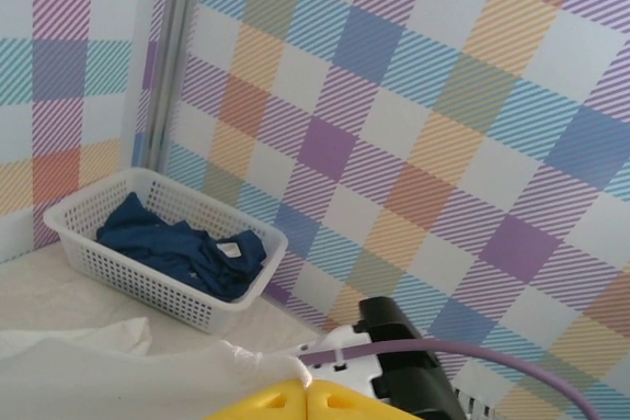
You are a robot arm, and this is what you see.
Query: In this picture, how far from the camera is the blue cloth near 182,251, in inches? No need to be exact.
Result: 29 inches
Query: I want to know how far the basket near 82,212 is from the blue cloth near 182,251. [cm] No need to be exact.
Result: 18 centimeters
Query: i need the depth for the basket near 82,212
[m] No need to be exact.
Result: 0.72 meters
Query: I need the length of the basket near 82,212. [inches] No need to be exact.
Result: 14 inches
